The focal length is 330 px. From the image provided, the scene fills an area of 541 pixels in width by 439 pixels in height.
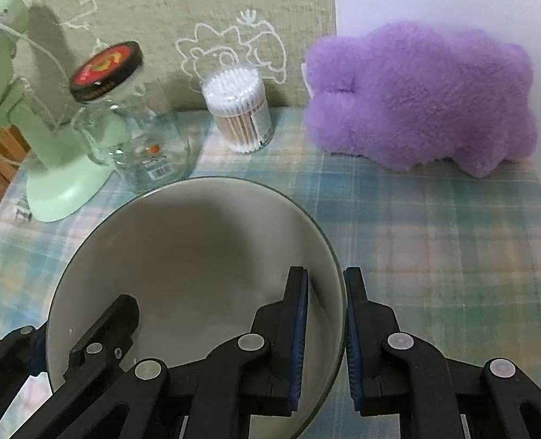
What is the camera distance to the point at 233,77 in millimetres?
288

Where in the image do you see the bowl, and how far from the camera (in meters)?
[196, 256], 0.163 meters

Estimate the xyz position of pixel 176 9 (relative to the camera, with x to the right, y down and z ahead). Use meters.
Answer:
(-0.105, -0.210, 0.282)

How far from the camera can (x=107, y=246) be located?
5.76 inches

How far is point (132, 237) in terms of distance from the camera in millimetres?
152

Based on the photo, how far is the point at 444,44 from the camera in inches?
8.34

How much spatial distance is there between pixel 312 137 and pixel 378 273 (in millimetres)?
134

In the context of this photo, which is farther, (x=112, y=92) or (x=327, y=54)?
(x=327, y=54)

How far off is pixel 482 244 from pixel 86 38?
1.578 ft

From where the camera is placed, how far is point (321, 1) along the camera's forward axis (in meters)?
0.253

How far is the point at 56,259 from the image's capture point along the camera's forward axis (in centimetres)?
31.1

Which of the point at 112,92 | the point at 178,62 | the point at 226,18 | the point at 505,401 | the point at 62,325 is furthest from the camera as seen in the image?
the point at 178,62

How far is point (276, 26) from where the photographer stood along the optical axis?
28.5cm

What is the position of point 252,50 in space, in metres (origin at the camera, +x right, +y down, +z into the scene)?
(-0.024, -0.175, 0.314)

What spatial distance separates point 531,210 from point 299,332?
269mm

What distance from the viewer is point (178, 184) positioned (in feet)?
0.489

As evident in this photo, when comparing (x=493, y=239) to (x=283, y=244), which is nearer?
(x=283, y=244)

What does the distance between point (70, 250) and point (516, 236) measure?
435mm
